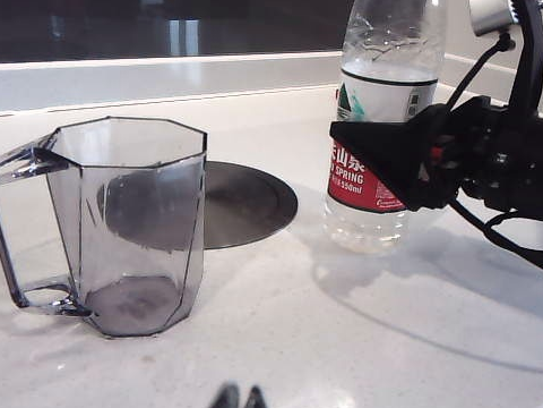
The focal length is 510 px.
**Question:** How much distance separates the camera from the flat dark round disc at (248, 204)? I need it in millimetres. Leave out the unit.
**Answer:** 441

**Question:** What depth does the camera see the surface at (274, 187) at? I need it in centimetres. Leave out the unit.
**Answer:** 47.7

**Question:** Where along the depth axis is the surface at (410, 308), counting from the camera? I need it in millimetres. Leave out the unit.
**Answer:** 323

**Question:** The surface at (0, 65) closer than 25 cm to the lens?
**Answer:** No

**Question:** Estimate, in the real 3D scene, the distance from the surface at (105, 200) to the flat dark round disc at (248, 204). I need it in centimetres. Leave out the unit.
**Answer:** 20.5

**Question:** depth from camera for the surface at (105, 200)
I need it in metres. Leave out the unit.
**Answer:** 0.245

